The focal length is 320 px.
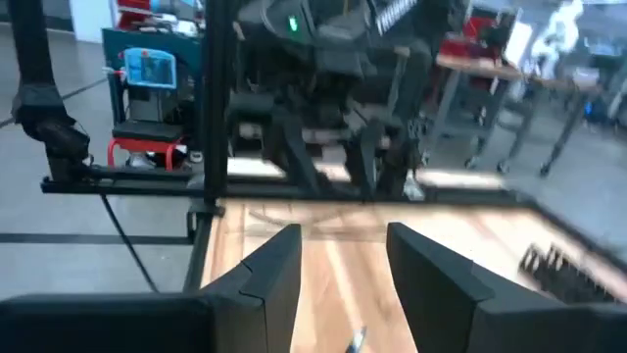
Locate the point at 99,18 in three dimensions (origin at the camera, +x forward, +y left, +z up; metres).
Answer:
(4.351, 2.993, 2.208)

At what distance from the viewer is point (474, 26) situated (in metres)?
3.336

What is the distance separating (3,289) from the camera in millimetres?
1185

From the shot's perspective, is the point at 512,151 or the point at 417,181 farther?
the point at 512,151

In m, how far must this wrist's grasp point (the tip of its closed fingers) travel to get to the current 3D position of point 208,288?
0.057

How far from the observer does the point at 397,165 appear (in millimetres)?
648

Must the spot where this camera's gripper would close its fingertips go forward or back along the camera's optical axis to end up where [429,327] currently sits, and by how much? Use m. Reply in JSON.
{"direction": "back", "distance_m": 0.034}

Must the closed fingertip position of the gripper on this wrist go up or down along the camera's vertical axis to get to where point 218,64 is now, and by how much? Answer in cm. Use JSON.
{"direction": "up", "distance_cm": 19.1}

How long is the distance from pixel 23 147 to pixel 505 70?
3.745m

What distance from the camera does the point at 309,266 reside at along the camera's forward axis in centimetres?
46.8

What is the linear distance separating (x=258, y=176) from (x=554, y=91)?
3314 millimetres

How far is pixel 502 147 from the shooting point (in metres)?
3.375

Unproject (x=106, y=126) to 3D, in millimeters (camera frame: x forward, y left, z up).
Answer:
(2619, 1740, 428)

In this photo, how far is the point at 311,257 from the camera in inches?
19.14

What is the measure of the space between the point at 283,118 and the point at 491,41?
3644 millimetres

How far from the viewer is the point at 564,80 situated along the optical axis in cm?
281.8

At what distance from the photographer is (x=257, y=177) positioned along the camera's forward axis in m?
0.651

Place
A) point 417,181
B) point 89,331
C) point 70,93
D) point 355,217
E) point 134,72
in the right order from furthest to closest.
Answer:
1. point 70,93
2. point 134,72
3. point 417,181
4. point 355,217
5. point 89,331

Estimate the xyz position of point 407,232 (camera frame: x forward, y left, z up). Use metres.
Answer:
(0.094, -0.027, -0.016)

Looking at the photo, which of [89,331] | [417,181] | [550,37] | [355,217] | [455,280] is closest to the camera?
[89,331]

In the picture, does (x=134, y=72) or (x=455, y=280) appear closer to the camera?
(x=455, y=280)

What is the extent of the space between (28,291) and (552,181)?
408.6cm

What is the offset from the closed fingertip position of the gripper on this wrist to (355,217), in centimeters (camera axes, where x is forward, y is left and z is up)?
(49.5, -6.6, -5.7)

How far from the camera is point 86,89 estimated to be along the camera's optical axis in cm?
338.3

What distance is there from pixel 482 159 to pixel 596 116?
264.0 cm

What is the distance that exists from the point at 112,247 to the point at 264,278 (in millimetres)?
1707

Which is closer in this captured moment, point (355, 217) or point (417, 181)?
point (355, 217)
